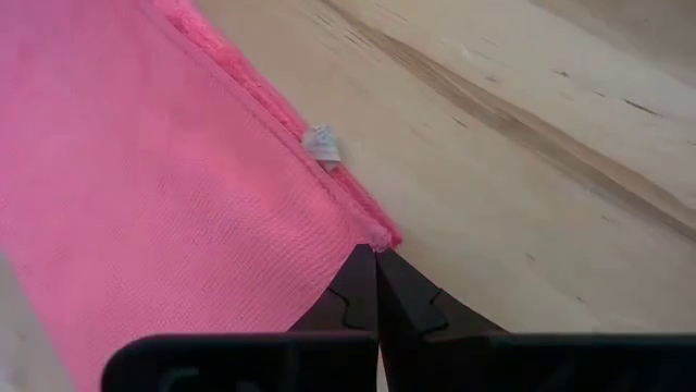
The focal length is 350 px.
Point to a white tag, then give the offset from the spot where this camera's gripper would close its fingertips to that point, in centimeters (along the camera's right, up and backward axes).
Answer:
(322,142), offset (-2.1, 4.2, -4.1)

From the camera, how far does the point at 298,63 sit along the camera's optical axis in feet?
0.530

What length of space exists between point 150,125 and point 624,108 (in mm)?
201

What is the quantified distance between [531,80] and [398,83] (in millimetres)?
53

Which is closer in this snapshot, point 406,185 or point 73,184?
point 406,185

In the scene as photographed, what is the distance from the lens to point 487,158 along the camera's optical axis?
0.139 metres

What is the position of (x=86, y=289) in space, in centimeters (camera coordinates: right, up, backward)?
(-11.7, -4.1, -15.7)

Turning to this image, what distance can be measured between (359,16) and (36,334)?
0.678 ft

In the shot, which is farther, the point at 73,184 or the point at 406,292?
the point at 73,184

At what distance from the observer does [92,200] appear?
16.5 cm

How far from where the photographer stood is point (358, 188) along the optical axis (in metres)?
0.144

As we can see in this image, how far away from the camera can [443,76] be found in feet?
0.487

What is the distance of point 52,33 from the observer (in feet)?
0.607

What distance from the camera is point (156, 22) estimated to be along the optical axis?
0.570 ft

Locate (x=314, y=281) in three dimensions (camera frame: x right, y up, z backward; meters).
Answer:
(-0.012, -0.032, -0.137)

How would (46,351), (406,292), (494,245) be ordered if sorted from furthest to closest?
(46,351), (494,245), (406,292)

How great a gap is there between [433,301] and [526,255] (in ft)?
0.255

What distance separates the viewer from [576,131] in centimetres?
13.5
